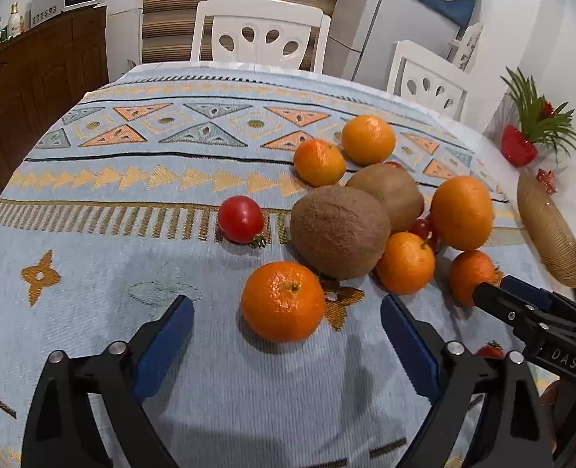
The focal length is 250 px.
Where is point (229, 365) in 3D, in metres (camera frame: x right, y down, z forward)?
(-0.030, 0.067, 0.111)

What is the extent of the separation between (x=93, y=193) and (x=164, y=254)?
0.305 feet

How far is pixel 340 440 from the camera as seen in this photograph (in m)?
0.095

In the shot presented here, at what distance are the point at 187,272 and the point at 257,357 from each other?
63 mm

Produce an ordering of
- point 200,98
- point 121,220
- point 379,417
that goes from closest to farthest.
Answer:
point 379,417
point 121,220
point 200,98

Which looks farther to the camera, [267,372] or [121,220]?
[121,220]

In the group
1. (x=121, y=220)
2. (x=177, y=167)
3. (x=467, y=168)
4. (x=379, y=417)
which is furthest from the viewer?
(x=467, y=168)

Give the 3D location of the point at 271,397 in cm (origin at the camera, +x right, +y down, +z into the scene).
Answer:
(-0.8, 8.3, 10.6)

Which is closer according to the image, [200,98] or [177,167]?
[177,167]

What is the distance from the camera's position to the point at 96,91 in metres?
0.252

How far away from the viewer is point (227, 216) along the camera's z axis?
0.474ft

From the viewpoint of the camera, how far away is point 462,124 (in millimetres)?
600

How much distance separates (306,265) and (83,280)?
5.76 inches

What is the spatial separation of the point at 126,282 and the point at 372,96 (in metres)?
0.526

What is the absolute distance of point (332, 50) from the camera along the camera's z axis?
110.3 centimetres

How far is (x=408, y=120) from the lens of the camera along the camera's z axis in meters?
0.373

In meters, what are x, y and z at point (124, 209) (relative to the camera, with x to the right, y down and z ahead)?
(-0.118, -0.017, 0.151)

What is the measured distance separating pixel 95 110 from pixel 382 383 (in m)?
0.410

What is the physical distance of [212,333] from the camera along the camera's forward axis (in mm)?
120

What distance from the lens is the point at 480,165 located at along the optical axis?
35.5 cm

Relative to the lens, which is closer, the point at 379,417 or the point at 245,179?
the point at 379,417

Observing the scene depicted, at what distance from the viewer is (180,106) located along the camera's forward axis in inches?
9.77

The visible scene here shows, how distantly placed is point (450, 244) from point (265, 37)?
2.193ft
